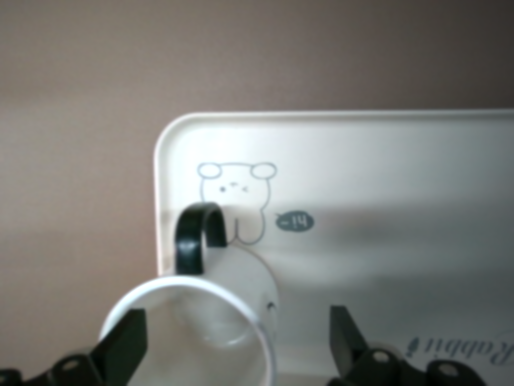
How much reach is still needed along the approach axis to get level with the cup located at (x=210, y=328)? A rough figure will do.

3 inches.

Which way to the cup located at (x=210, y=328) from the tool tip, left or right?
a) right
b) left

b) left

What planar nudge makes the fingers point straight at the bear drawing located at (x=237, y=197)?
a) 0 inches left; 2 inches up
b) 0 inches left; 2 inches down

a) 0 inches left; 2 inches up

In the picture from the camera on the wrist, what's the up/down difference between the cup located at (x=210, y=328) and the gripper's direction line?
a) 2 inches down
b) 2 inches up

a) 2 inches down

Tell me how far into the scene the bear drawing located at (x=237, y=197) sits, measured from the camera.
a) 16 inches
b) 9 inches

b) 9 inches

